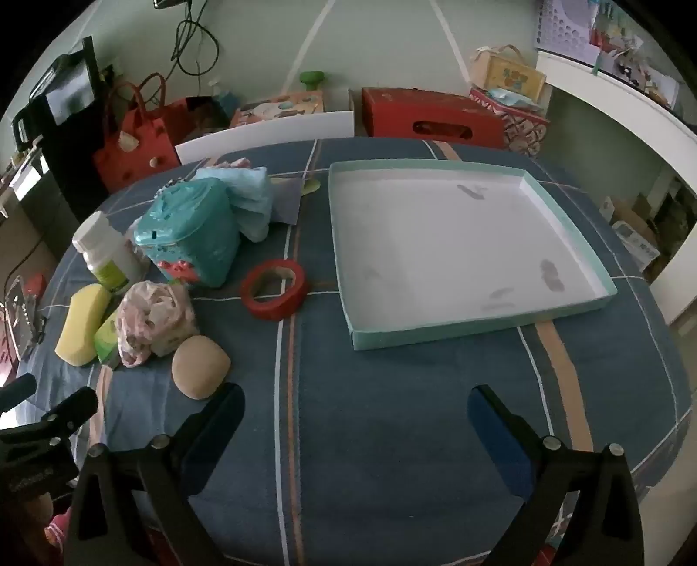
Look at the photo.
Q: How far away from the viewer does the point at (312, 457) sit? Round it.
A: 15 cm.
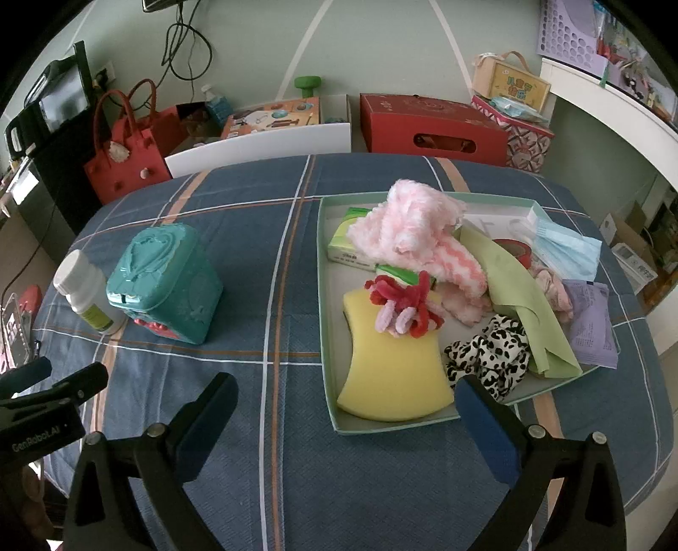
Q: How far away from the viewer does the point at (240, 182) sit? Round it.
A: 36 cm.
